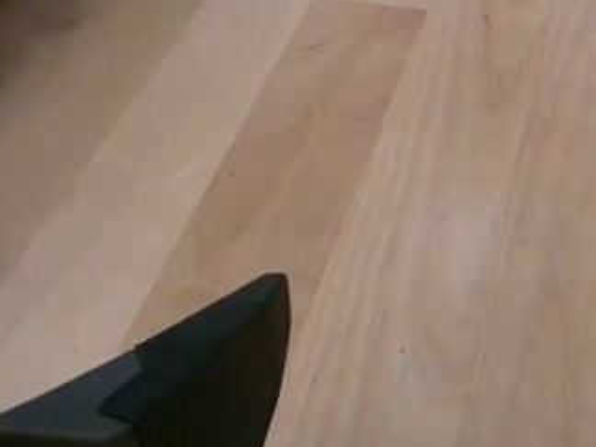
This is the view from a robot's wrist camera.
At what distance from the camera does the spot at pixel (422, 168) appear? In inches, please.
The camera is 7.1 inches from the spot at pixel (422, 168).

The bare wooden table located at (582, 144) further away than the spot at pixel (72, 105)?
no

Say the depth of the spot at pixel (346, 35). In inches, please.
Around 8.8 inches.

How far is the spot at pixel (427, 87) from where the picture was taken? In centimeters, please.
I'd estimate 20.0 centimeters.

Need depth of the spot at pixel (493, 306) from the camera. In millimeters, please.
Estimated at 151 millimeters.

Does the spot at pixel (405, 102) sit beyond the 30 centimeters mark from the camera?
no

